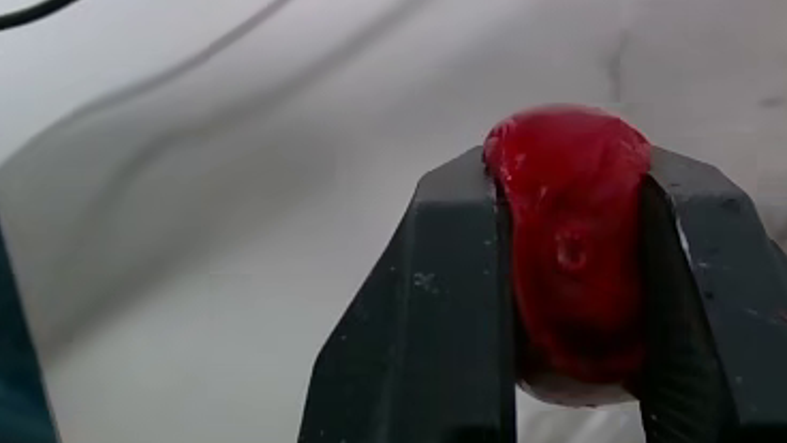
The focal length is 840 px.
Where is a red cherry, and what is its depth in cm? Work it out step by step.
Location: (567, 242)
Endpoints: (567, 108), (567, 377)
Size in the image = 377 - 108 = 269 px
Physical size ~ 2.6 cm
Depth = focal length * physical size / size in the image = 840 * 2.6 / 269 = 8.1 cm
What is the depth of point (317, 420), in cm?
6.1
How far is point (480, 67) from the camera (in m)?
0.268
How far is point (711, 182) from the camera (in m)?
0.079
